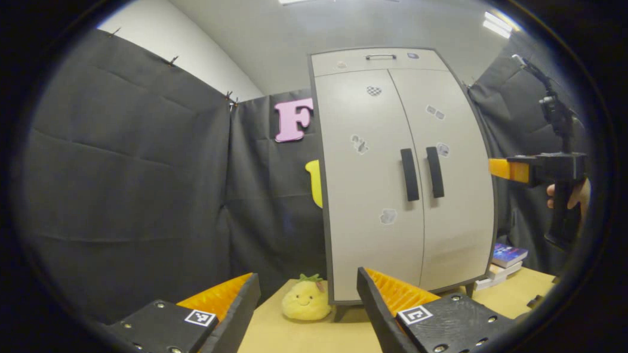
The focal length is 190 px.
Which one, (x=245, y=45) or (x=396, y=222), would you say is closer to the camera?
(x=396, y=222)

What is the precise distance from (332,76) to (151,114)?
78.9 centimetres

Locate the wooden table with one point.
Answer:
[307, 348]

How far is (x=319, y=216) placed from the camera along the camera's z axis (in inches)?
40.82

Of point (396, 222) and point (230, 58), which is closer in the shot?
point (396, 222)

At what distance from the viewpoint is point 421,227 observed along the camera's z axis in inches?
16.90

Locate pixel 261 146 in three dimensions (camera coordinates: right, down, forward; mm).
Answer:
(-318, -211, 1124)

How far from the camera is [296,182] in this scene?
1066 mm

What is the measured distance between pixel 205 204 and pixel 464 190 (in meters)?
1.096

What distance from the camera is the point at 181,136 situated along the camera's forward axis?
2.532 ft

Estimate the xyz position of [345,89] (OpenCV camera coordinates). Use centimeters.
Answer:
(9.9, -30.0, 52.3)

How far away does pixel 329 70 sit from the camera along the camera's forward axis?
1.805ft

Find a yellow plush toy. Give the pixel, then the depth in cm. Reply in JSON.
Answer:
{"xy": [305, 300], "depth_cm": 54.5}

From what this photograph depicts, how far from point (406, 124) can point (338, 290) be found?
56.6cm

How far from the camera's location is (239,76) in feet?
6.888

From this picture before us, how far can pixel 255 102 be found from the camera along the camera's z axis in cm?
121.5

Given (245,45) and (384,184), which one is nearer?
(384,184)

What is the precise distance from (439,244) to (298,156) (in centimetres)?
87.8

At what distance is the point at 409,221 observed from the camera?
43.9 centimetres
